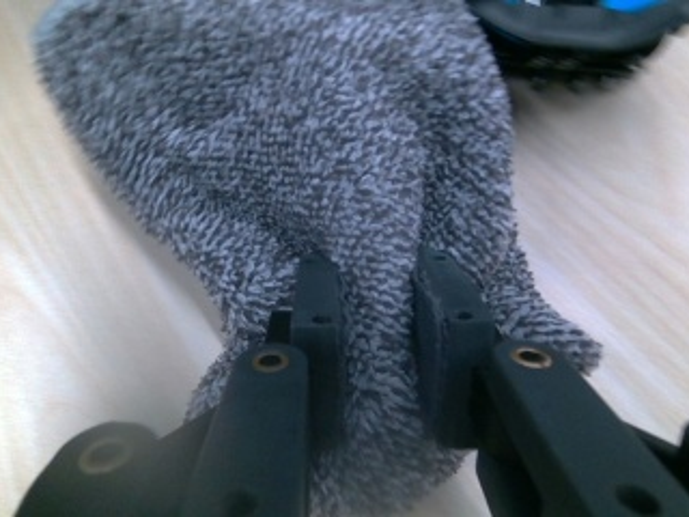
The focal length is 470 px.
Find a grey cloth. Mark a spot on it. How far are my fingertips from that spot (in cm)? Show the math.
Where the fingertips would meet: at (367, 285), depth ≈ 11.2 cm
Grey cloth: at (291, 123), depth ≈ 9.0 cm
Ahead = object depth - fingertip depth = 9.0 - 11.2 = -2.2 cm
Right of the fingertips ≈ -1.6 cm
Down from the fingertips ≈ -3.2 cm
Total distance = √(ahead² + right² + down²) = √((-2.2)² + (-1.6)² + (-3.2)²) = 4.2 cm
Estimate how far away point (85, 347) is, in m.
0.12
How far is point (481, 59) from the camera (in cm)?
8.9
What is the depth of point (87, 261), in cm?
13.2
